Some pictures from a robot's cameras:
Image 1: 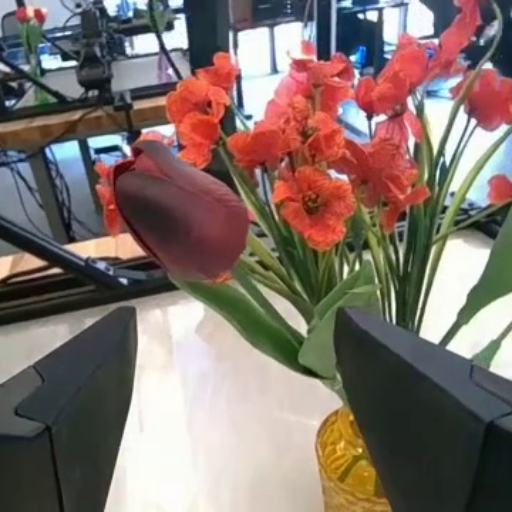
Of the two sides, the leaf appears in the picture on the right.
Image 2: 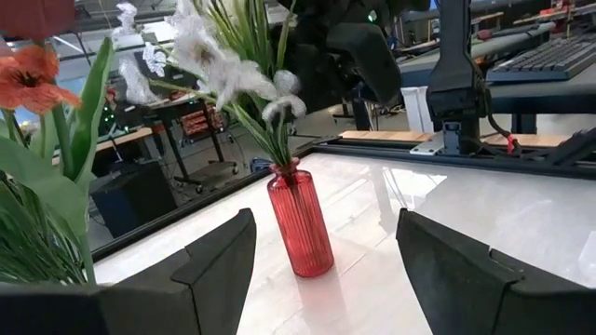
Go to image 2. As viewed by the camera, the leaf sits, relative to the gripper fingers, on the left.
